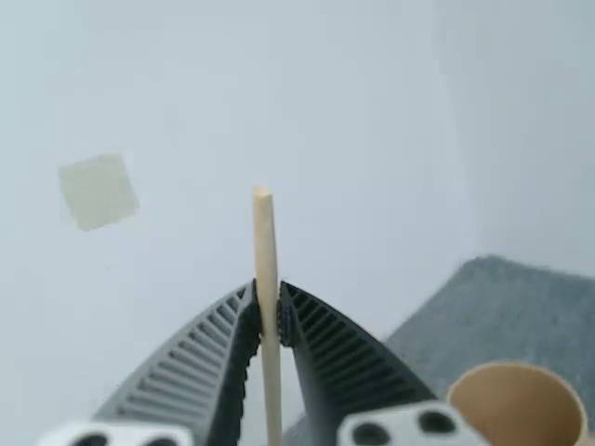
Of the two, the paper cup at (508, 398) and the spot at pixel (60, 73), the farther is the spot at pixel (60, 73).
In this image, the depth of the spot at pixel (556, 383) is roughly 249 mm.
The distance from the camera to the spot at pixel (390, 44) minus the distance to the spot at pixel (188, 290) comes out to 133 mm.
